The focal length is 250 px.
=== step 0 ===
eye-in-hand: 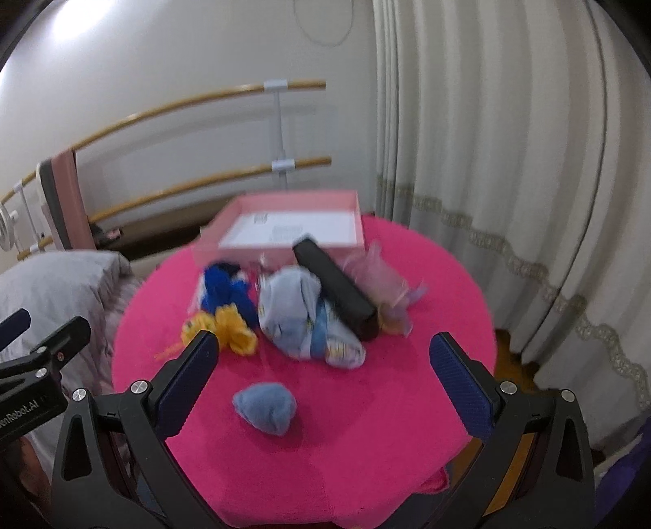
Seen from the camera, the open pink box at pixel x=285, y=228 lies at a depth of 21.6 in.
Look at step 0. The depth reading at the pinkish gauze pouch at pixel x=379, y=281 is 10.8 in.
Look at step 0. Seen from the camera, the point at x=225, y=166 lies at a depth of 62.0 in.
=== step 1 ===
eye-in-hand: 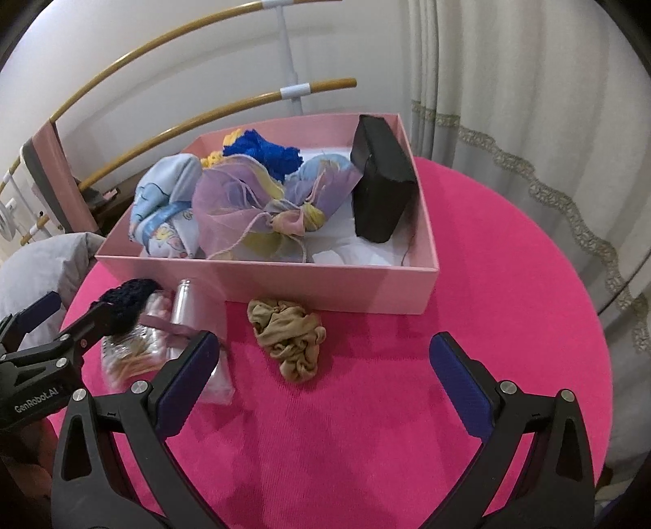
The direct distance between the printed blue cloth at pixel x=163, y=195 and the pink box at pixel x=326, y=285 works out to 7.1 in.
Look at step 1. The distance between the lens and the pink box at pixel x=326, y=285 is 5.8 in.
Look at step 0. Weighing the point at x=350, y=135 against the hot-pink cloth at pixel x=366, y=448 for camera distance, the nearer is the hot-pink cloth at pixel x=366, y=448.
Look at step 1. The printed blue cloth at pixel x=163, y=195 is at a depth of 7.9 in.
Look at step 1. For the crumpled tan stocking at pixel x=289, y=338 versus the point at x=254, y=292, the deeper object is the point at x=254, y=292.
